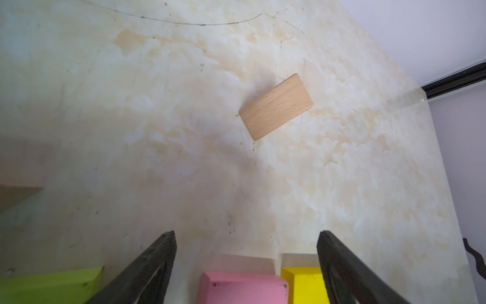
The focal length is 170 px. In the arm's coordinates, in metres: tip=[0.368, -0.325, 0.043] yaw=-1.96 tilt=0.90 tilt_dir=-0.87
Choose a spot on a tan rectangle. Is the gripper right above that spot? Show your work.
Tan rectangle: pixel (276, 106)
Where the gripper would land: (223, 233)
Gap right in the picture ≈ 0.035 m
Gap up in the picture ≈ 0.092 m
Picture right, in the arm's axes = (cos(yaw), sin(yaw)) = (cos(-1.96), sin(-1.96)) = (-0.379, -0.925)
Picture up, in the arm's axes = (-sin(yaw), cos(yaw)) = (0.925, -0.379)
Move = gap right × picture right + gap up × picture up = 0.035 × (-0.379, -0.925) + 0.092 × (0.925, -0.379) = (0.072, -0.067) m
New position = tip + move = (0.368, -0.325) + (0.072, -0.067) = (0.440, -0.392) m
Distance to move = √(0.072² + (-0.067)²) = 0.098 m
Lined up (within 0.02 m)? 0.098 ≥ 0.02, so no
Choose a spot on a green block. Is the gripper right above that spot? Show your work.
Green block: pixel (50, 284)
Where the gripper would land: (223, 233)
Gap right in the picture ≈ -0.081 m
Gap up in the picture ≈ -0.009 m
Picture right, in the arm's axes = (cos(yaw), sin(yaw)) = (cos(-1.96), sin(-1.96)) = (-0.379, -0.925)
Picture up, in the arm's axes = (-sin(yaw), cos(yaw)) = (0.925, -0.379)
Move = gap right × picture right + gap up × picture up = -0.081 × (-0.379, -0.925) + (-0.009) × (0.925, -0.379) = (0.022, 0.078) m
New position = tip + move = (0.368, -0.325) + (0.022, 0.078) = (0.390, -0.247) m
Distance to move = √(0.022² + 0.078²) = 0.081 m
Lined up (within 0.02 m)? 0.081 ≥ 0.02, so no
